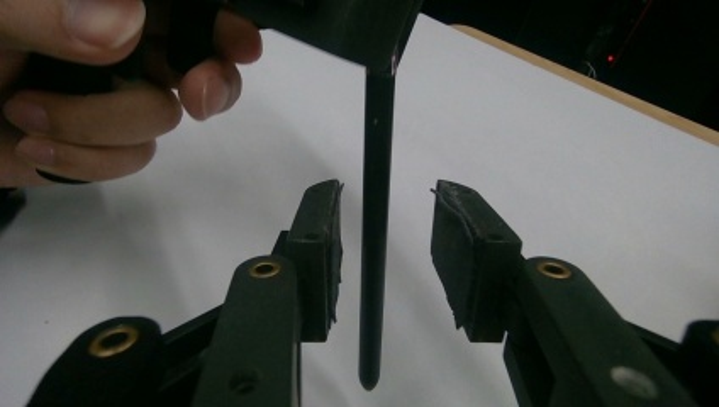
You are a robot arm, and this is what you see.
Let me know the depth of the surface at <128, 209>.
=> 19.5 cm.
What is the distance between the camera and the surface at <183, 133>?
=> 25.4 cm.
Which is at less depth: the surface at <233, 387> or the surface at <195, 239>?
=> The surface at <233, 387>.
Find the real distance, not the image one, between the surface at <312, 285> and the surface at <195, 239>.
=> 12.9 cm.
Is the surface at <312, 285> less than 20 cm from the camera?
=> Yes.
is the surface at <484, 117> nearer to camera compared to the surface at <455, 194>
=> No.
Could you work out the distance between the surface at <455, 194> and the surface at <128, 209>?
=> 17.8 cm.
